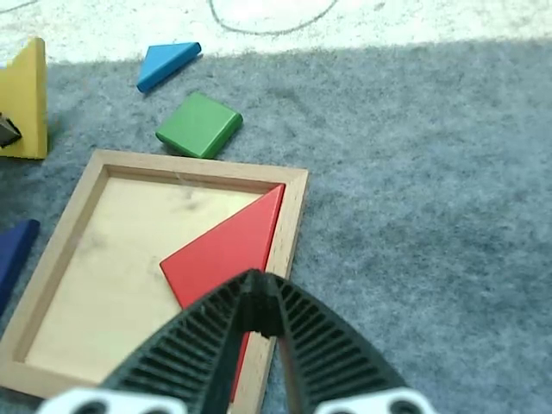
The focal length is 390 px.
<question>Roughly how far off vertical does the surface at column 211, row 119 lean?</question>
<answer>90 degrees</answer>
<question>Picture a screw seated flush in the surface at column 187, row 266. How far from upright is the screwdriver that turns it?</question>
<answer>2 degrees</answer>
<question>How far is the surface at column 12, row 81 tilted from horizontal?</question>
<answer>29 degrees</answer>
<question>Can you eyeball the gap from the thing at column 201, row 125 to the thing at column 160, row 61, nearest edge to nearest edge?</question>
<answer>3.1 cm</answer>
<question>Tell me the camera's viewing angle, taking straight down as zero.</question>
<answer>30 degrees</answer>
